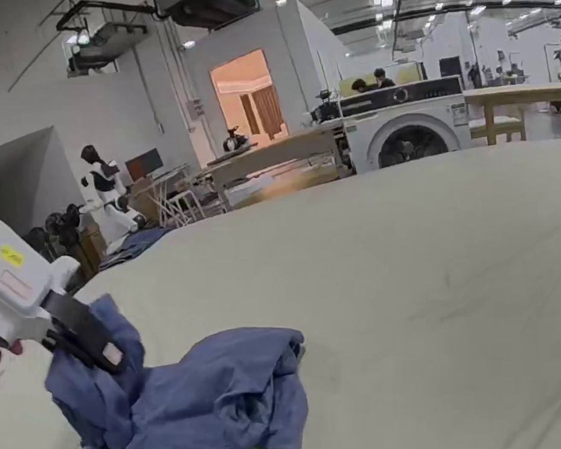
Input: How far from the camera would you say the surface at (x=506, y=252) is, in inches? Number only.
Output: 15.9
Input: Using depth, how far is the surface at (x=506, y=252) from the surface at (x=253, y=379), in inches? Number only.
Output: 14.6
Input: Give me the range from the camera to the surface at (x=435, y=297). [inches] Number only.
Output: 14.8
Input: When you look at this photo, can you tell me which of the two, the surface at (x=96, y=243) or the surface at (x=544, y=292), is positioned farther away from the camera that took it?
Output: surface at (x=96, y=243)
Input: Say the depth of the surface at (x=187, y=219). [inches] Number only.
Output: 196.7
